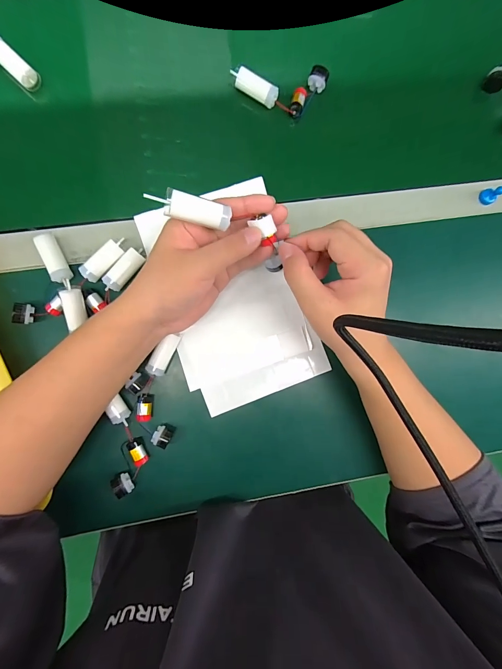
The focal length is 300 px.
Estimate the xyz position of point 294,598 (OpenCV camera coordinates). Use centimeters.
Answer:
(3.4, 20.9, 24.0)

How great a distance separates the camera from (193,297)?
0.253 metres

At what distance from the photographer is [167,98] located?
358 millimetres

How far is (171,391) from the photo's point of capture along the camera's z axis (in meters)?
0.350

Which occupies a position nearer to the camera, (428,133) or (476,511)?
(476,511)

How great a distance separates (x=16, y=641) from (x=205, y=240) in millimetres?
311

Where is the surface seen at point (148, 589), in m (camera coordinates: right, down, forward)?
(-0.083, 0.207, 0.246)

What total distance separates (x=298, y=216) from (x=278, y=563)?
14.81 inches

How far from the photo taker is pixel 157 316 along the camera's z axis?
256mm

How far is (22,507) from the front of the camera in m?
0.258

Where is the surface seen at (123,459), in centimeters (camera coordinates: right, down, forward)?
(-14.3, 14.1, 34.1)

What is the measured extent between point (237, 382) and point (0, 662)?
0.259 m

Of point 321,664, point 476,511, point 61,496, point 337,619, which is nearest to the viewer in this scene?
point 321,664

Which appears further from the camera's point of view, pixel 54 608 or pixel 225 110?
pixel 225 110

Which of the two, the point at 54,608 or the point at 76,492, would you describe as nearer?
the point at 54,608

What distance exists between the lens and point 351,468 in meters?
0.353

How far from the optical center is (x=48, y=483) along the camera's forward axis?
0.276 meters

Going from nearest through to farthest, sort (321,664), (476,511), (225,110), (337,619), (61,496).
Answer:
(321,664) → (337,619) → (476,511) → (61,496) → (225,110)

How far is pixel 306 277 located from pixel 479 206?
0.297 m

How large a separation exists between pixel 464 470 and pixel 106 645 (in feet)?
1.060

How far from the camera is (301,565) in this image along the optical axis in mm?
271

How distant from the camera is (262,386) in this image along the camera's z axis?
13.95 inches

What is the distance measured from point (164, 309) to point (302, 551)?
0.258 meters
